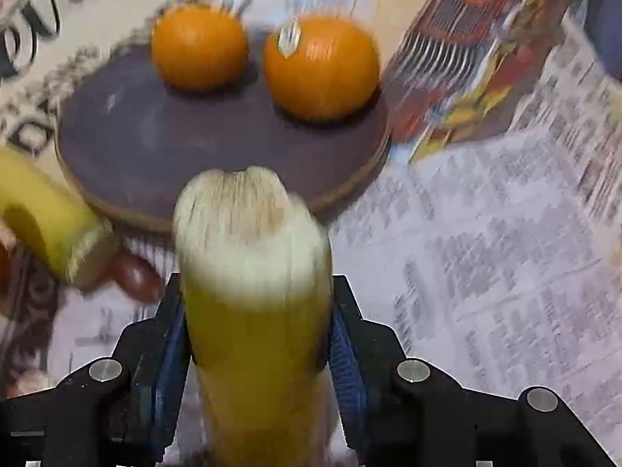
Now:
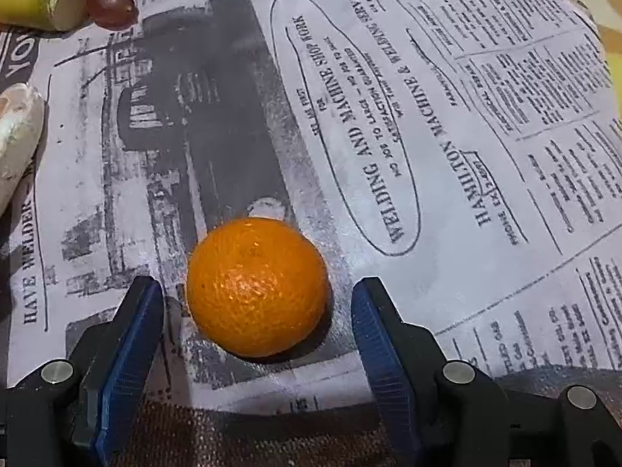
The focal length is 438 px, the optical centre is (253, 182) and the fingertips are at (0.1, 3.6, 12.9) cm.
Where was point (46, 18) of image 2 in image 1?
[65, 278]
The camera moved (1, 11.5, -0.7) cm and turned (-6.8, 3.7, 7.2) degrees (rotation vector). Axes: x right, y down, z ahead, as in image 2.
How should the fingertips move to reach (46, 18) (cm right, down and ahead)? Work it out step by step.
Same point in image 1: (65, 278)
Lens distortion: too large to triangulate
Depth ≈ 18.8 cm
Right of the camera ≈ -10.3 cm
Down from the camera ≈ -8.1 cm
Offset = (right, down, depth) - fingertips = (-10.3, -8.1, 18.8) - (0.1, 3.6, 12.9) = (-10.4, -11.7, 5.9) cm
Between the fingers? no
